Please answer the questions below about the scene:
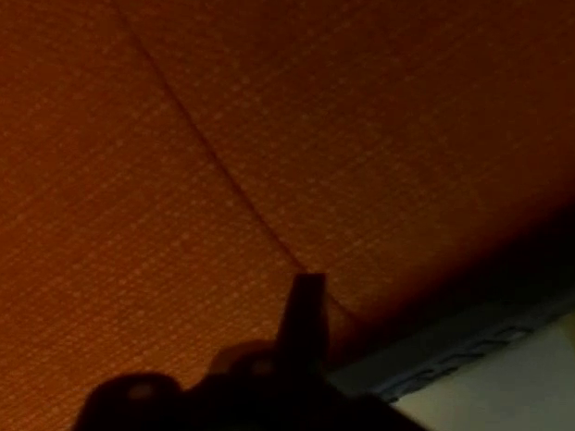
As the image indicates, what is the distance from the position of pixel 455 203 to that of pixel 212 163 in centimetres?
6.8

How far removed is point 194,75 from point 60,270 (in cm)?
7.1

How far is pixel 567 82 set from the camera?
167 mm

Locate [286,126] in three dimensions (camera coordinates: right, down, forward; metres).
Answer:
(0.000, -0.024, 0.184)

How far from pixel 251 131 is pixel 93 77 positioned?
47mm

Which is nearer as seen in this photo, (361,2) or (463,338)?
(361,2)

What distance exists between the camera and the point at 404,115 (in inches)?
6.97

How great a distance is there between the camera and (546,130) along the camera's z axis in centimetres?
17.3

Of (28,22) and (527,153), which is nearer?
(527,153)

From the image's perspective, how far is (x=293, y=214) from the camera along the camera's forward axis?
193 millimetres

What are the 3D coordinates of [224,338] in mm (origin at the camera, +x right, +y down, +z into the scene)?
(-19, 38, 213)

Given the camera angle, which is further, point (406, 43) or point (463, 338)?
point (463, 338)

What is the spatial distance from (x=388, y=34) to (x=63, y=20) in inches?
3.60

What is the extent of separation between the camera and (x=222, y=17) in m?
0.18

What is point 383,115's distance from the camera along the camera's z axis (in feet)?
0.58

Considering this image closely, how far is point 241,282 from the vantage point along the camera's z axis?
20.4cm

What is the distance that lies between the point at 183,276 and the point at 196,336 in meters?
0.02

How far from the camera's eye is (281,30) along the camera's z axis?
179mm

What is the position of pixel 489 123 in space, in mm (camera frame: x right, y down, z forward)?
(53, -24, 174)

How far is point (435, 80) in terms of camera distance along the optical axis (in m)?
0.17

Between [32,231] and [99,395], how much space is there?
0.356 feet
